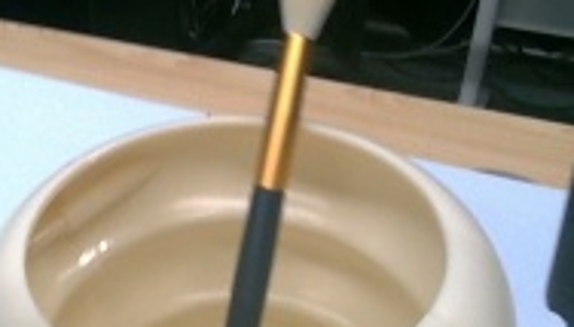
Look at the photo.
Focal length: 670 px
**Question:** depth of the spot at pixel [209, 7]
a. 183.2 centimeters
b. 86.1 centimeters
**Answer:** a

**Question:** From the camera's point of view, is the spot at pixel [386, 221] or the spot at pixel [38, 325] farther away?
a. the spot at pixel [38, 325]
b. the spot at pixel [386, 221]
**Answer:** b

**Question:** How far back from the lens is the spot at pixel [551, 77]?
a. 370.8 centimeters
b. 187.8 centimeters
c. 95.1 centimeters
**Answer:** b

**Question:** depth of the spot at pixel [10, 114]
a. 35.7 centimeters
b. 19.6 centimeters
c. 10.8 centimeters
**Answer:** a

**Question:** Measure the spot at pixel [459, 291] to the spot at pixel [551, 77], straight line.
a. 189.6 centimeters
b. 441.1 centimeters
c. 124.3 centimeters
d. 289.2 centimeters
**Answer:** a

**Question:** the depth at the spot at pixel [459, 291]?
a. 99.6 centimeters
b. 48.4 centimeters
c. 11.5 centimeters
d. 23.6 centimeters
**Answer:** c

**Question:** So how far away from us is the spot at pixel [383, 53] in this picture?
a. 188.2 centimeters
b. 1226.7 centimeters
c. 656.7 centimeters
d. 351.6 centimeters
**Answer:** a

